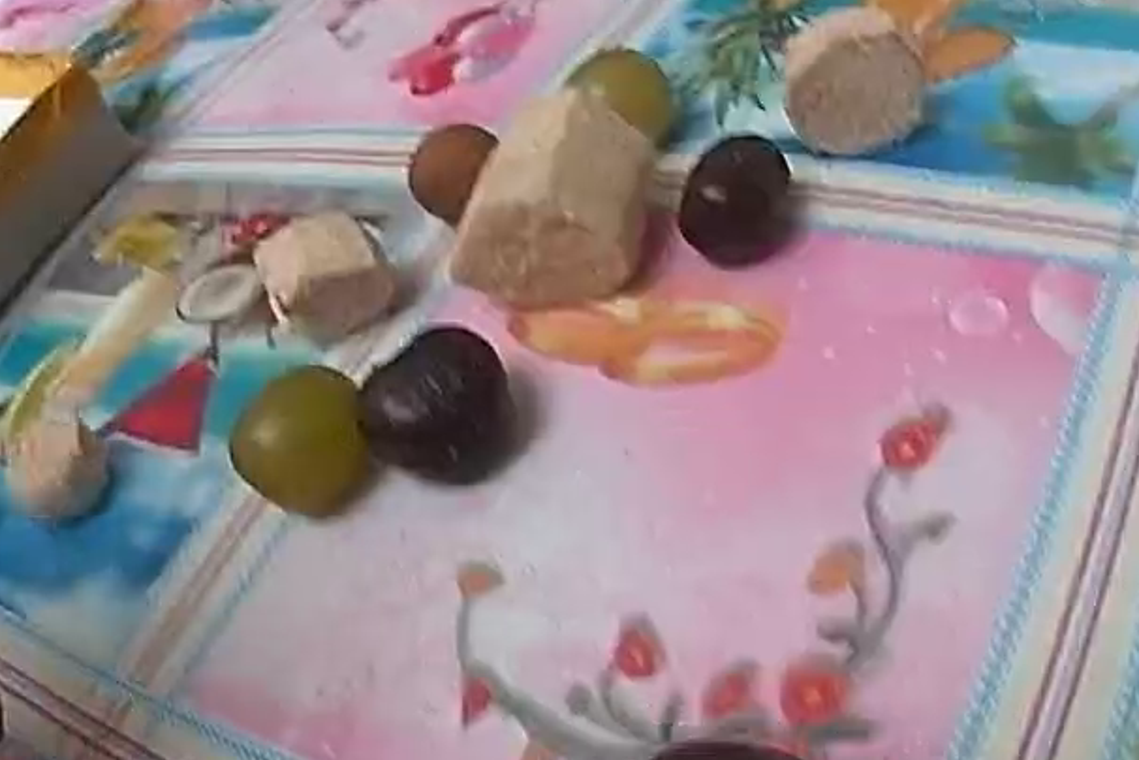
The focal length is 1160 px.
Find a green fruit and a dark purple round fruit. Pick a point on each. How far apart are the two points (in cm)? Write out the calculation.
Green fruit: pixel (296, 444), depth: about 18.7 cm
Dark purple round fruit: pixel (733, 205), depth: about 20.2 cm
Offset across the image: about 8.6 cm
Depth offset = 20.2 - 18.7 = 1.5 cm
Straight-line distance = sqrt(offset across the image^2 + depth offset^2) = sqrt(8.6^2 + 1.5^2) = 8.7 cm
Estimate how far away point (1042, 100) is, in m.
0.227
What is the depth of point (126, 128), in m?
0.326
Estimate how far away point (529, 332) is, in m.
0.214
